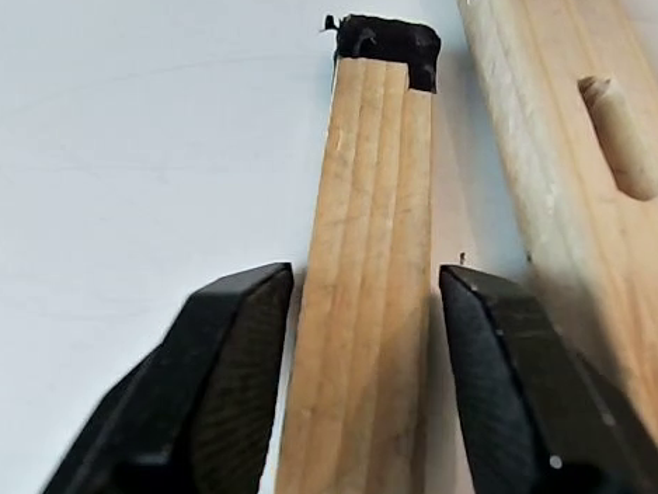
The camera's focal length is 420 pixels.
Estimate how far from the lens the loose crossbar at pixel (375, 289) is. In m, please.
Approx. 0.090 meters
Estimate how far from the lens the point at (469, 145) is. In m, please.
Approx. 0.120 meters
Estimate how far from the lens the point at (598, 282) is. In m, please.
Approx. 0.076 meters
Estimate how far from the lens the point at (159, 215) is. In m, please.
Approx. 0.104 meters
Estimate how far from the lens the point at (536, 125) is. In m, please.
Approx. 0.093 meters
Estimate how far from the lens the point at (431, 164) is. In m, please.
Approx. 0.101 meters
